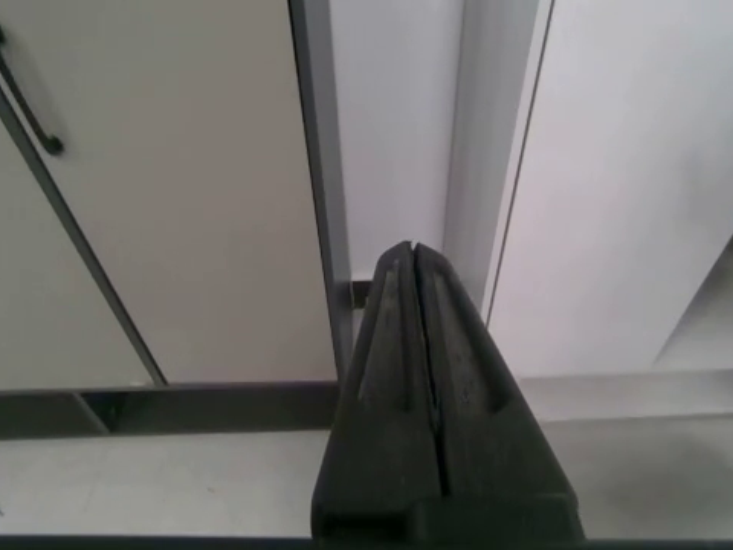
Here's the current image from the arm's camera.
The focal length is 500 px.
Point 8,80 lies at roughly 14.5 in from the camera.
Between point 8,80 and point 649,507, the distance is 33.5 in.
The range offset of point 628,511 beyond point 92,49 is 11.9 in.
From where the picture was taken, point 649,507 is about 26.2 in away.
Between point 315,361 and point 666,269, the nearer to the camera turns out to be point 666,269.
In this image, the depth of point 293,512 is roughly 26.6 in.
